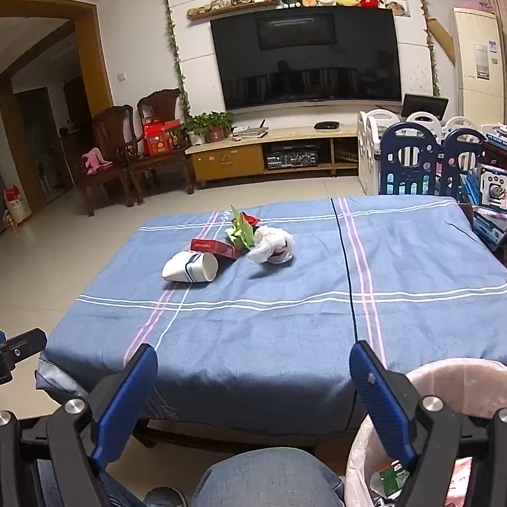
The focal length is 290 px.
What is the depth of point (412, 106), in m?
2.064
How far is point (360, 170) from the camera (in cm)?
208.8
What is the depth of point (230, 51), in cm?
212.1
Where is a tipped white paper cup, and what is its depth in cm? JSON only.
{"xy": [190, 269], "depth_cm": 51.4}
